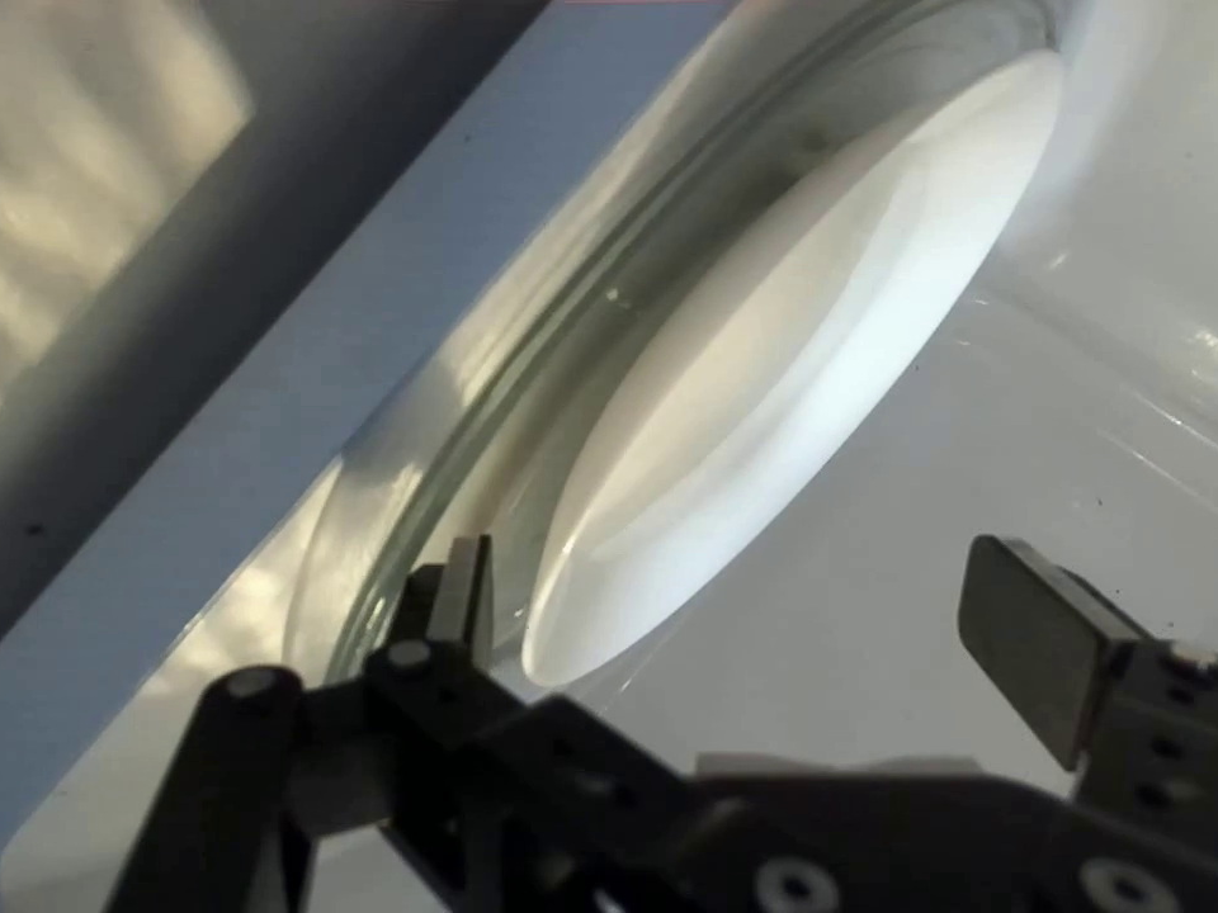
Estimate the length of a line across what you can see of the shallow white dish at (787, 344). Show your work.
Physical span ~ 16.9 cm
Opposite edges: (523, 652), (1035, 52)
Span in pixels = sqrt((1035 - 523)**2 + (652 - 52)**2) = 789 px
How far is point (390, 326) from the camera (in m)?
0.14
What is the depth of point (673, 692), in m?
0.38
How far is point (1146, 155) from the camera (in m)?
0.26
